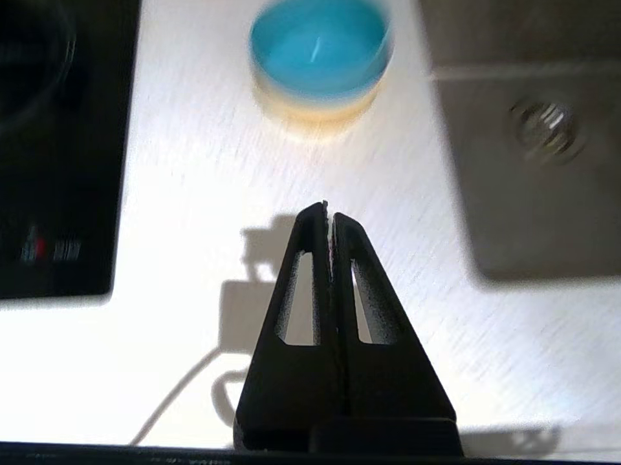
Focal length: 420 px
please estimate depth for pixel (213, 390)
302 millimetres.
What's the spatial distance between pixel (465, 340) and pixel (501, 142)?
182 millimetres.
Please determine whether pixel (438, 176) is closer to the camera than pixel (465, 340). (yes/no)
No.
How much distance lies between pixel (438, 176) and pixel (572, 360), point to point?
173 millimetres.
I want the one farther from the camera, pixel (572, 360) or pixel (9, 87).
Pixel (9, 87).
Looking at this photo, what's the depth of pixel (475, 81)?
409 millimetres.
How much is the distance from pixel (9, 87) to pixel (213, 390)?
348 millimetres.
